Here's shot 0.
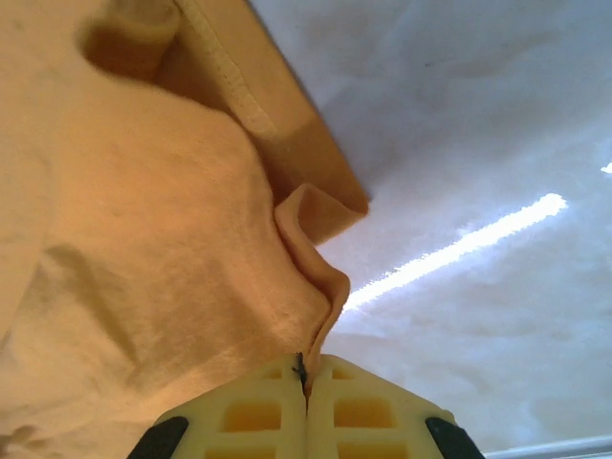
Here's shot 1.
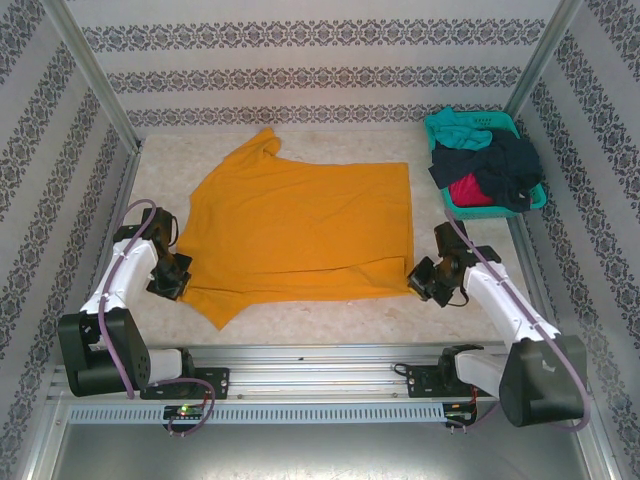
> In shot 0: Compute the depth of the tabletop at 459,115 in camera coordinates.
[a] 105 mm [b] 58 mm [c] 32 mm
[a] 105 mm
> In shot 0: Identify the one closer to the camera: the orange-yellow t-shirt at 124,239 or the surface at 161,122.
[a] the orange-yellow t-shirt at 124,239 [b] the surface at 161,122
[b] the surface at 161,122
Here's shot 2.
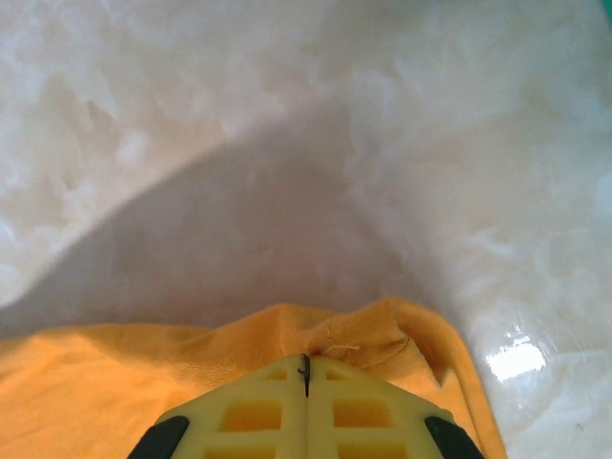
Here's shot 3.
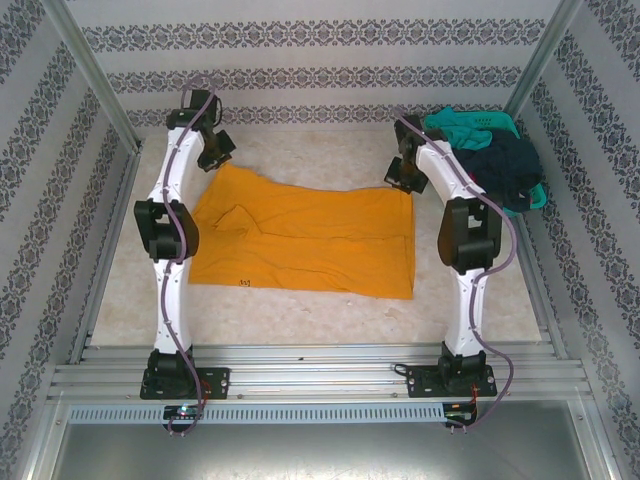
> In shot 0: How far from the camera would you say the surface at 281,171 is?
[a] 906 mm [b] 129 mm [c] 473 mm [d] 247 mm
[b] 129 mm
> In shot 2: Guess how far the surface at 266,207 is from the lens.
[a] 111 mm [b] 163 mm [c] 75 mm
[b] 163 mm
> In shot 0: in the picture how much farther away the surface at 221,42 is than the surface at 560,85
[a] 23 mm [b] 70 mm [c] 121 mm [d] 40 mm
[a] 23 mm
